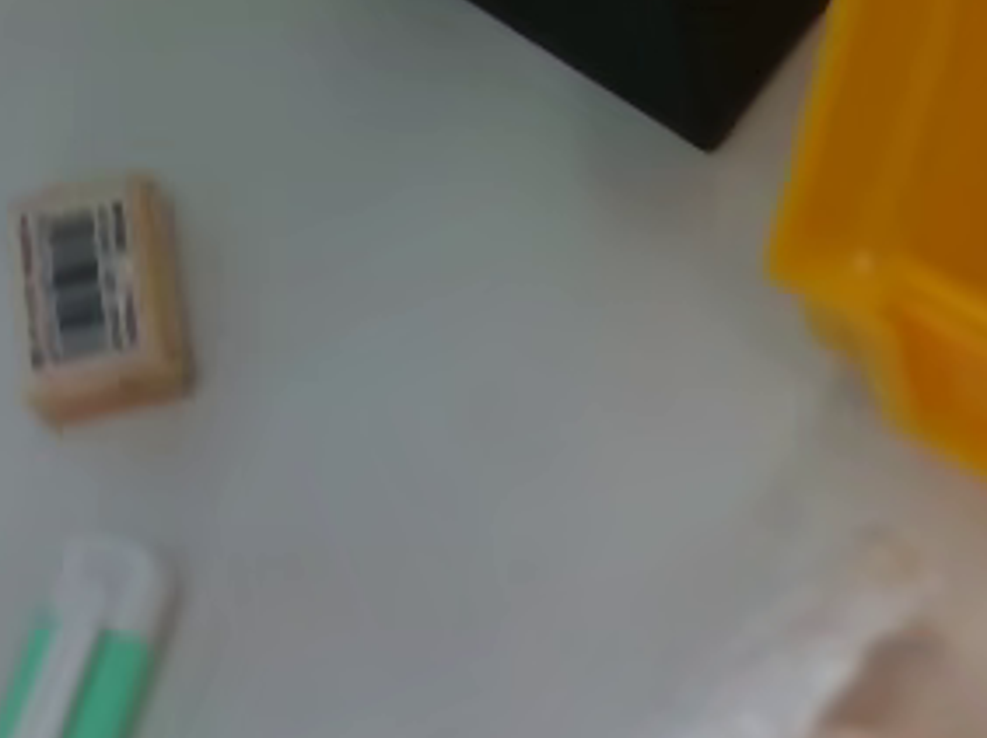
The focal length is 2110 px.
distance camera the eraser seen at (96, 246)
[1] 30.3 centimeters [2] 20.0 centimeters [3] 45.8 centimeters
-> 1
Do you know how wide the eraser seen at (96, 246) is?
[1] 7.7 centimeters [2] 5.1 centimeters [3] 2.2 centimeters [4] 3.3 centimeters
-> 3
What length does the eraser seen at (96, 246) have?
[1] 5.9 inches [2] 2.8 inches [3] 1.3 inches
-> 3
